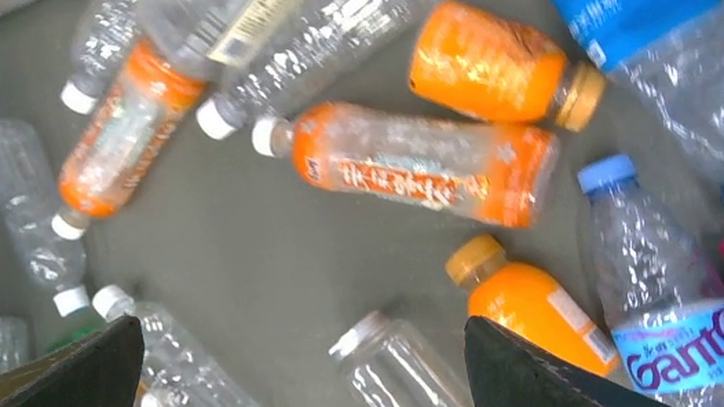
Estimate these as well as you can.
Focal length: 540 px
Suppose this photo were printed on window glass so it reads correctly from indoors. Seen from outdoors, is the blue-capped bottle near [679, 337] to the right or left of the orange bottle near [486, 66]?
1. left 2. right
1

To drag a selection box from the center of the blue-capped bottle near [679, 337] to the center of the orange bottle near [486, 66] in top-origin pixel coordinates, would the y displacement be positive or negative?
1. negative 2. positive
1

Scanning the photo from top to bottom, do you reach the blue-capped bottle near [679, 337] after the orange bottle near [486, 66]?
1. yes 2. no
1

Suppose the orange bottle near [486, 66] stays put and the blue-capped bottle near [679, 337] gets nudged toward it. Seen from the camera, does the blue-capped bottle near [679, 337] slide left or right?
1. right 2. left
2

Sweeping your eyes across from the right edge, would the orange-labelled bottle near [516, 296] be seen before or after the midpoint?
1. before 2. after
1

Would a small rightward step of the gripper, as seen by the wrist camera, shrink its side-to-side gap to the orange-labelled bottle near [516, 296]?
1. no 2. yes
2

